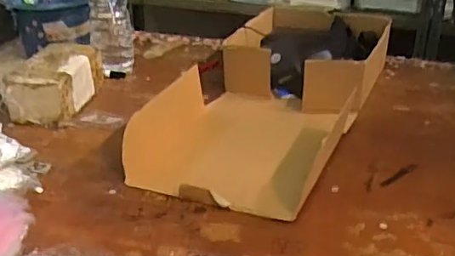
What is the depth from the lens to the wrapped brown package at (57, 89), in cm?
94.8
